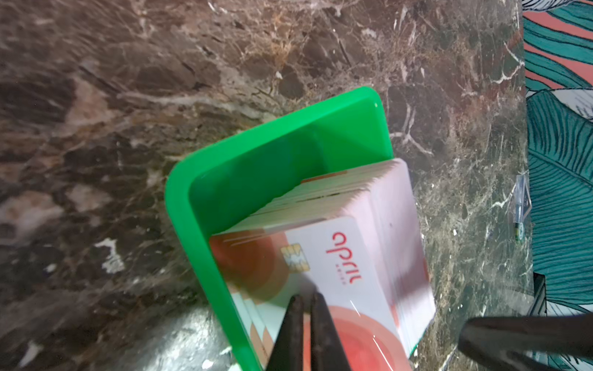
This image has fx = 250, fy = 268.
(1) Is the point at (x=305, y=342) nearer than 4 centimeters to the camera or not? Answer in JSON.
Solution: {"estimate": false}
